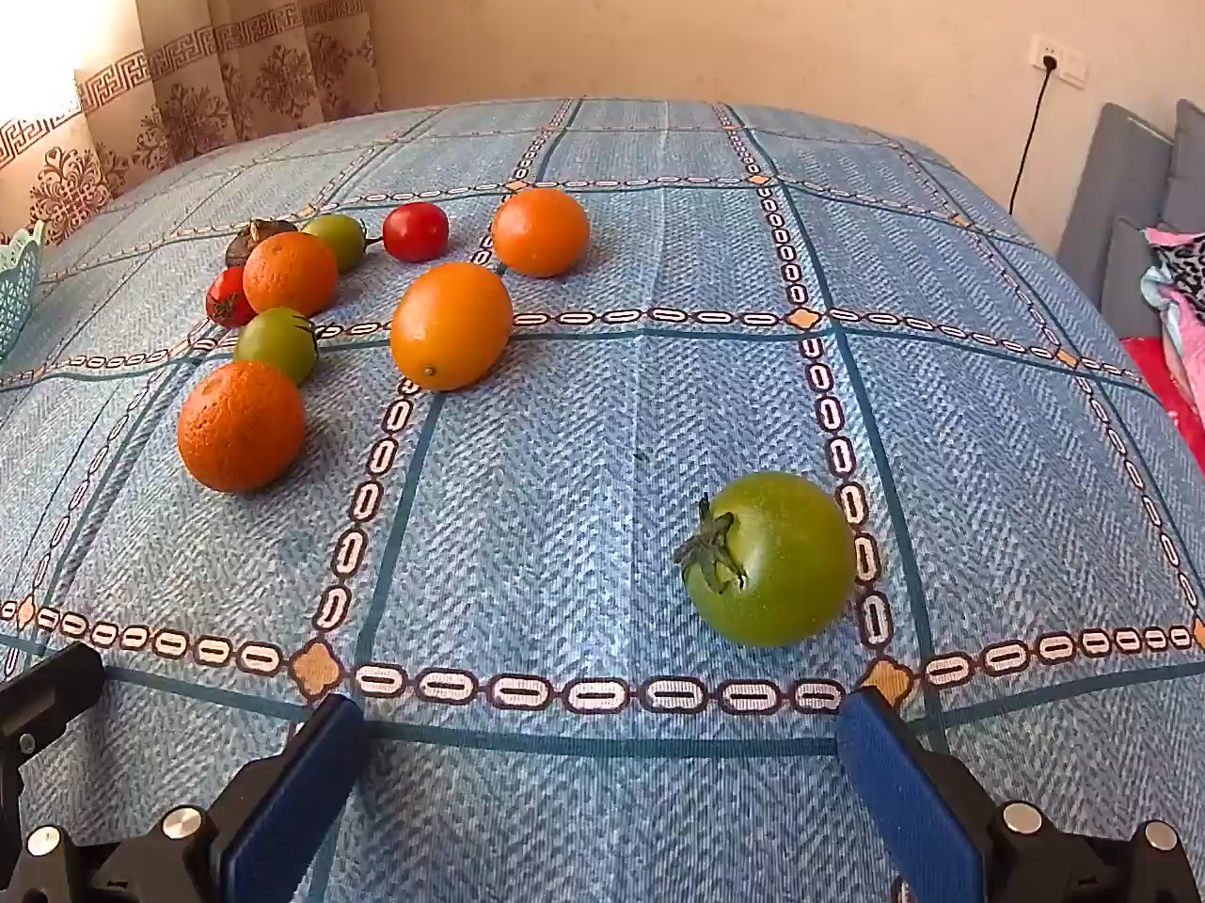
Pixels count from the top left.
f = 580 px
With y measured downward from the top of the image, whose center has the lower y number, the smooth orange fruit @ (451, 322) or the green tomato @ (770, 560)?
the smooth orange fruit
Using a camera frame where z increases straight out from the lens, is the z value of the green tomato @ (770, 560) smaller than that of the smooth orange fruit @ (451, 322)?
yes
A curtain drawn across the picture starting from the left side would cover which first, the green tomato @ (770, 560) or the smooth orange fruit @ (451, 322)?
the smooth orange fruit
Suppose a robot labels objects in order along a horizontal pass, and the green tomato @ (770, 560) gets an earlier label than the smooth orange fruit @ (451, 322). Did it start at the left or right?
right
